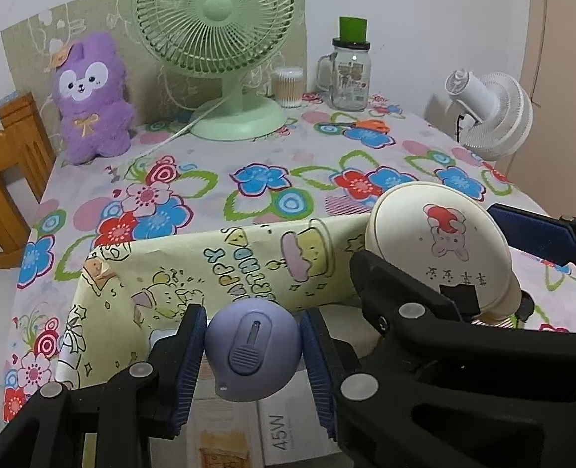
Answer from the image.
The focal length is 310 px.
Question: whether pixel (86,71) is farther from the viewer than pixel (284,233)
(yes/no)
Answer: Yes

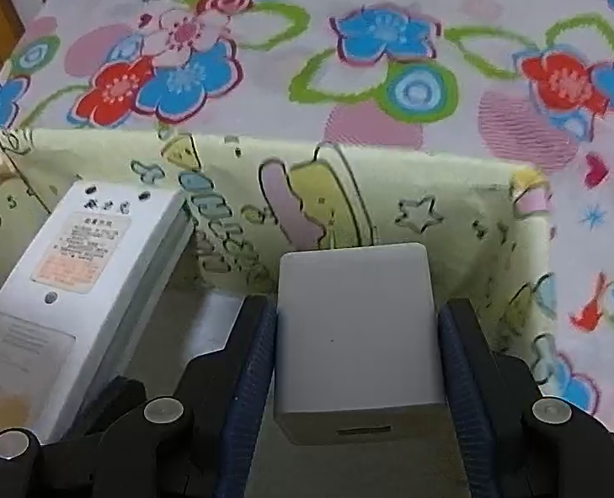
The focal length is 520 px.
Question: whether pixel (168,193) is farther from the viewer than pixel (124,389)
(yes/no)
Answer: Yes

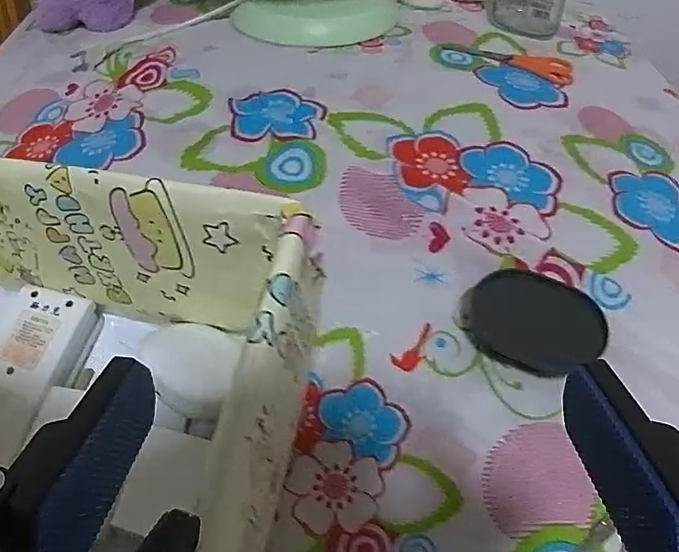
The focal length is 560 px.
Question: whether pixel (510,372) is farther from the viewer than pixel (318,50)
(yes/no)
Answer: No

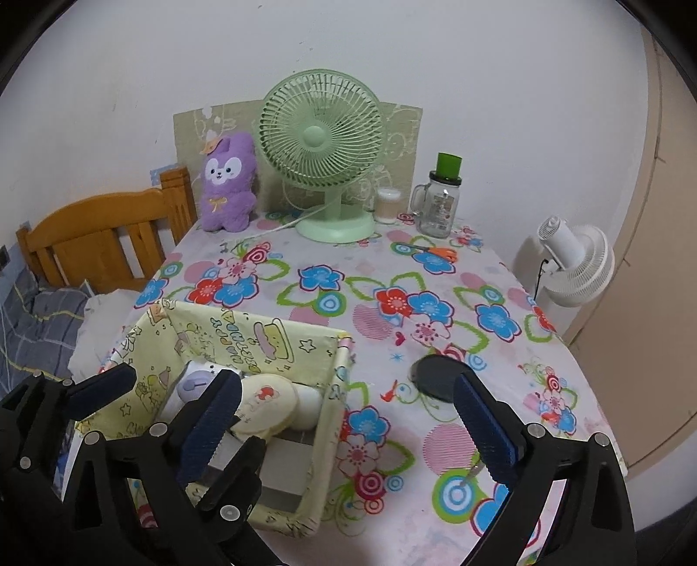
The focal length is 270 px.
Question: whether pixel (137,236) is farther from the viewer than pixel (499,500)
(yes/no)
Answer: Yes

